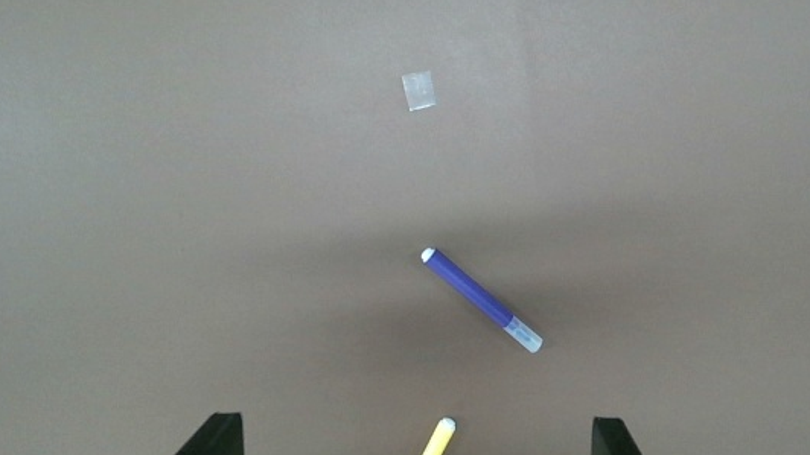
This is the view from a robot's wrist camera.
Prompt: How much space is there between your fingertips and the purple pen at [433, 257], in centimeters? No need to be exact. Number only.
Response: 35

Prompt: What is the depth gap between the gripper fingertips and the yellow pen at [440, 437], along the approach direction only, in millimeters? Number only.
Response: 355

